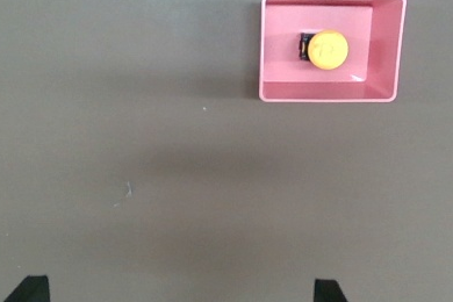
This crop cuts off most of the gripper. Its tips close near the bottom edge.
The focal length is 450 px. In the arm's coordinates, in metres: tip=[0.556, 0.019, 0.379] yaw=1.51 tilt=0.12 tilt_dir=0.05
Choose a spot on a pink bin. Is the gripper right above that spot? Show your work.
Pink bin: at (388, 44)
Going straight down, the gripper lands at: (198, 102)
Offset right in the image: about 0.204 m
Offset up in the image: about 0.068 m
Image right, in the arm's axes = (cos(yaw), sin(yaw)) = (cos(1.51), sin(1.51)) = (0.061, 0.998)
Image up, in the arm's axes = (-sin(yaw), cos(yaw)) = (-0.998, 0.061)
Move = offset right * image right + offset up * image up = 0.204 * (0.061, 0.998) + 0.068 * (-0.998, 0.061) = (-0.055, 0.208) m
New position = tip + move = (0.556, 0.019) + (-0.055, 0.208) = (0.501, 0.227) m
Distance to move = sqrt((-0.055)^2 + 0.208^2) = 0.215 m
Lined up (within 0.02 m)? 0.215 >= 0.02, so no
